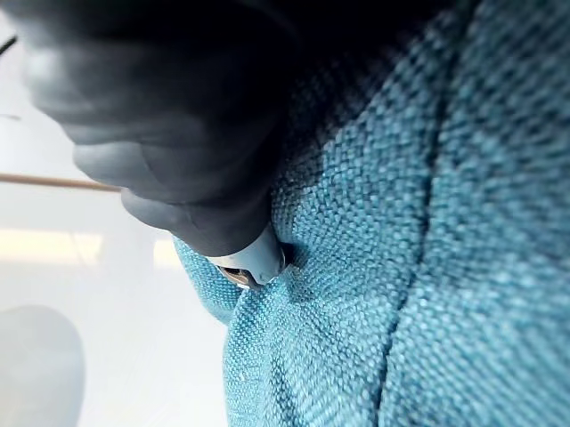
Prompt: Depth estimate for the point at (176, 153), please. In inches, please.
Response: 1.8

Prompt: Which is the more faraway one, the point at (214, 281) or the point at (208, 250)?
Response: point at (214, 281)

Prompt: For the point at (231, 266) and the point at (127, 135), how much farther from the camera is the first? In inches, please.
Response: 1.9

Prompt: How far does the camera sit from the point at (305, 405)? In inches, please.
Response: 3.3

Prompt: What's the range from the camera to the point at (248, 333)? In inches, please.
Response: 4.4

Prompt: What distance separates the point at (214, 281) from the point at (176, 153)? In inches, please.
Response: 3.6

